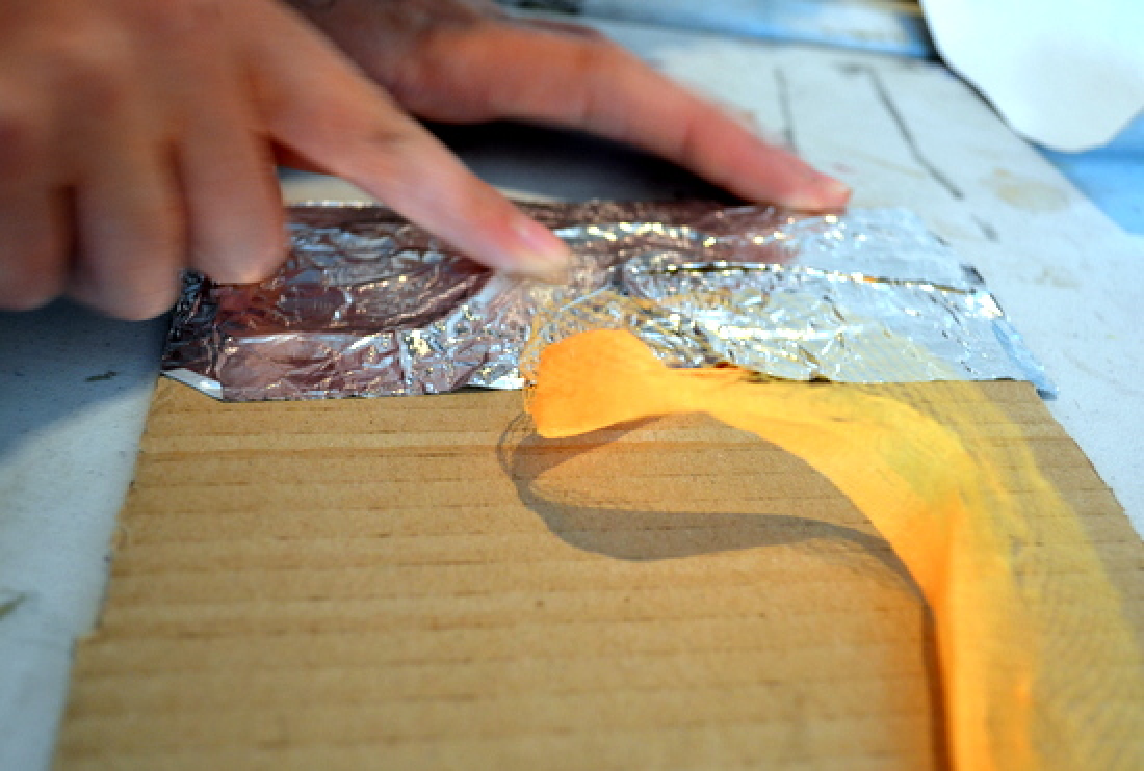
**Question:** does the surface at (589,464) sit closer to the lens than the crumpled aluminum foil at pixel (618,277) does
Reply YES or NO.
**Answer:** YES

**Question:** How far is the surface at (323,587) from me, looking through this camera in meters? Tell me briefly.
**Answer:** Maybe 0.20m.

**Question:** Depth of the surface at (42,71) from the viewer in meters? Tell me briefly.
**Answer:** 0.20m or so.

